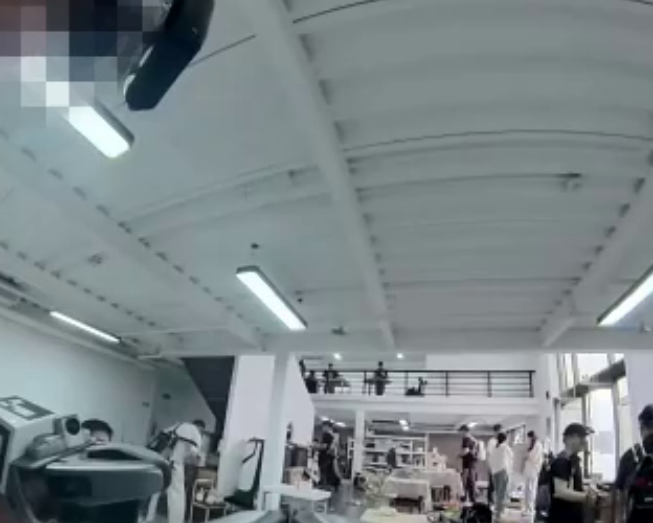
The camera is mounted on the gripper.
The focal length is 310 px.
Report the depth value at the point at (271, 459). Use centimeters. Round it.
341 cm
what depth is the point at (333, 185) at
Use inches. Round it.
71 in
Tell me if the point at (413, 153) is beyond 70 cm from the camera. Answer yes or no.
yes
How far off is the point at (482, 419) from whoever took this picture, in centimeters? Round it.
491 cm
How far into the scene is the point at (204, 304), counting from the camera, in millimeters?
3360 mm
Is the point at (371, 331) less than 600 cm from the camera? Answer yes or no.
yes
